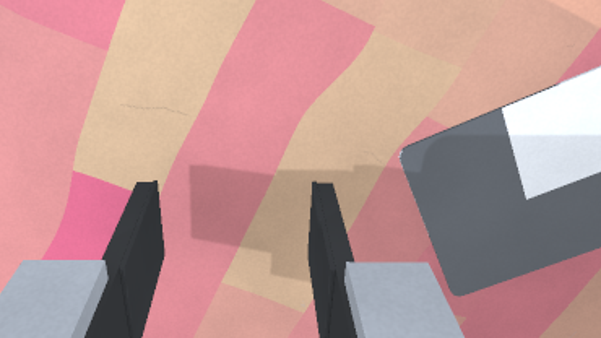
shift to point the gripper at the card @ (596,156) = Right by 9.3 centimetres and up by 1.1 centimetres.
shift to point the gripper at the point at (385,225) = Right by 4.1 centimetres and down by 1.0 centimetres.
shift to point the gripper at the point at (450,233) = Right by 5.9 centimetres and down by 1.2 centimetres.
the card @ (596,156) along-axis offset from the fingertips = 1.2 centimetres.
